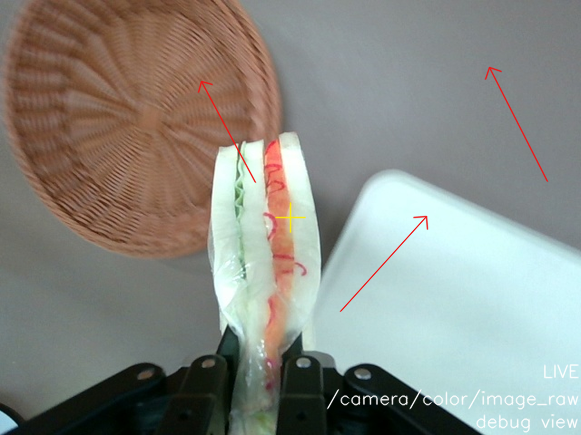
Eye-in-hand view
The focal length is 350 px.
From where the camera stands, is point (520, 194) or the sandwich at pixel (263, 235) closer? the sandwich at pixel (263, 235)
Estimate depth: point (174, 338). about 0.459m
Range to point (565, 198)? about 0.368m
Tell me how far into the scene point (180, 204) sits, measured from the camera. about 0.403m
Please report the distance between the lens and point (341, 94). about 0.372m
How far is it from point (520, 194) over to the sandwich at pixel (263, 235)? about 0.337m
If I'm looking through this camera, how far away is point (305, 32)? about 0.363m
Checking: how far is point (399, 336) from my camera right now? about 0.420m
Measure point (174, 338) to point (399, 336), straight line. about 0.286m
